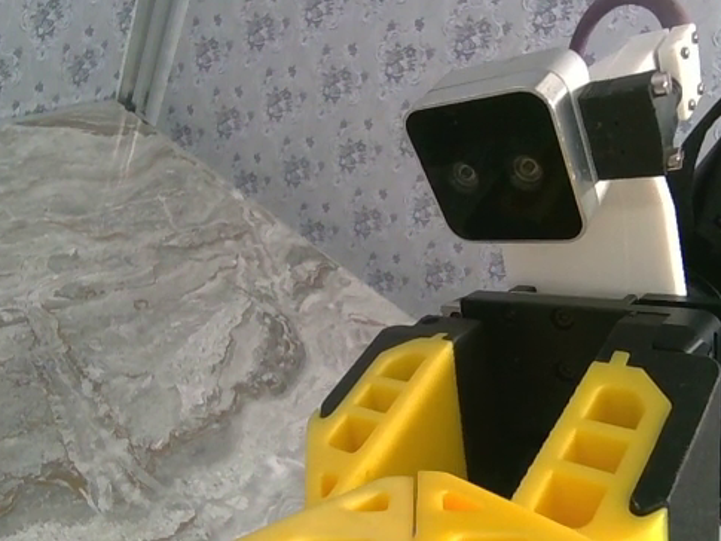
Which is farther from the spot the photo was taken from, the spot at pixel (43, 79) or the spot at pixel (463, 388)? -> The spot at pixel (43, 79).
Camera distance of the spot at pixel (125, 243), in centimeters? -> 59.7 cm.
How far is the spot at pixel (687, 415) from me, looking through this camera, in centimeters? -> 10.3 cm.
